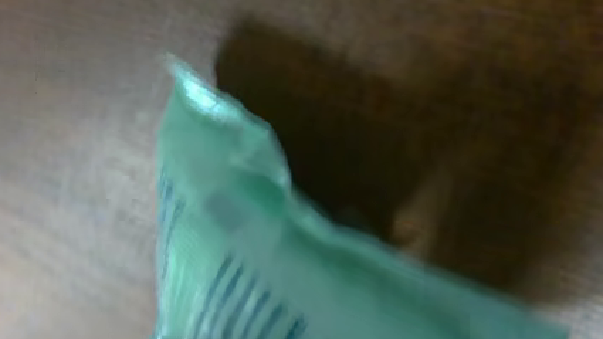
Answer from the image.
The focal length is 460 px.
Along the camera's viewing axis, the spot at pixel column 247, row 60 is 9.8 cm out.
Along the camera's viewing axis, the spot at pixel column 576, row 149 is 7.5 cm out.
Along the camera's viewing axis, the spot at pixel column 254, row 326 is 7.4 cm out.
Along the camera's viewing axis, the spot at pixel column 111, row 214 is 14.2 cm out.
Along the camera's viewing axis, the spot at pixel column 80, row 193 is 14.6 cm out.
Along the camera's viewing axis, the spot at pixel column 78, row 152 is 13.8 cm out.
